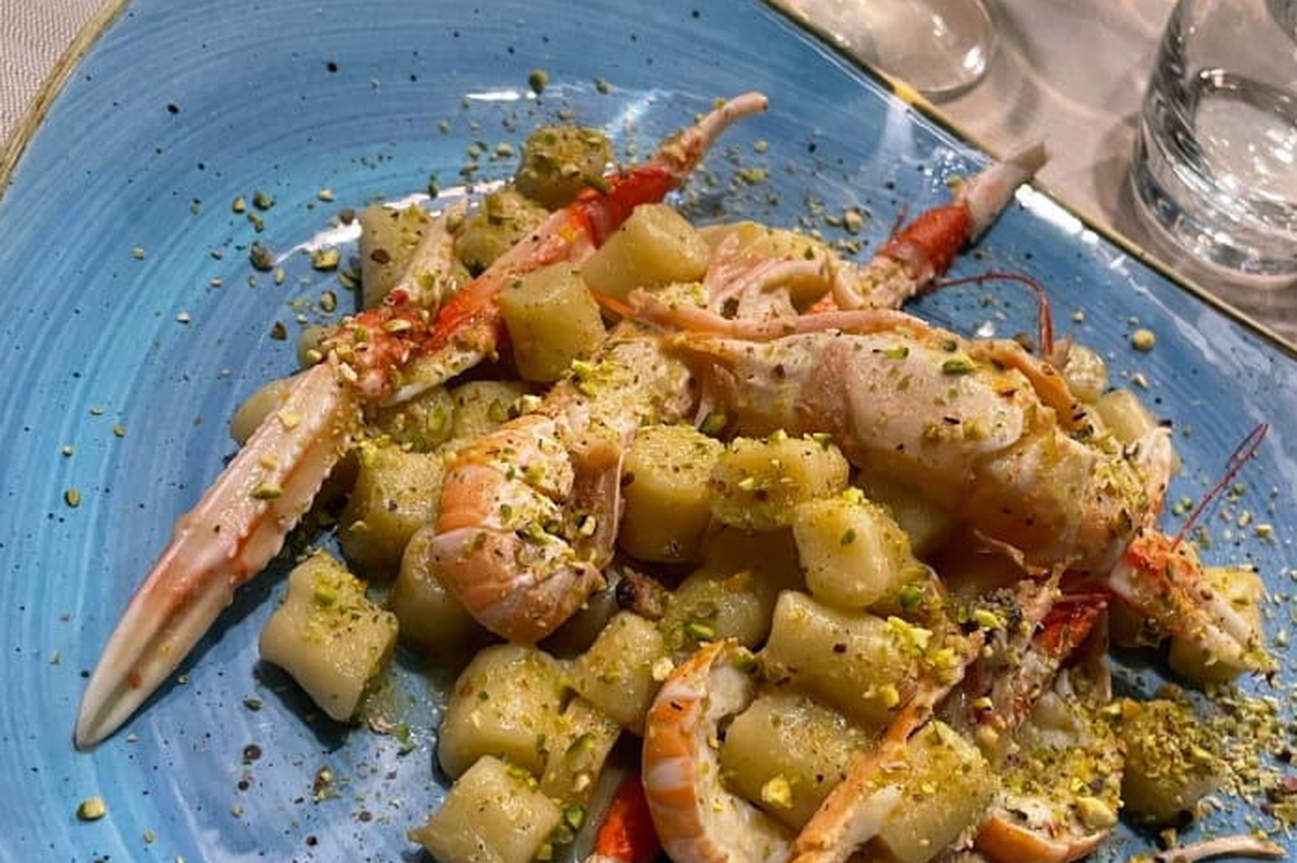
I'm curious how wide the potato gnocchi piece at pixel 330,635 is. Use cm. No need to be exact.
2 cm
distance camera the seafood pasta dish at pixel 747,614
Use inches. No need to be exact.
14 in
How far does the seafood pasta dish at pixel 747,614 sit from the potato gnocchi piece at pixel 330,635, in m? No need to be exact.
0.07 m
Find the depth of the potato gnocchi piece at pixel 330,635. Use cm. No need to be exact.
35 cm
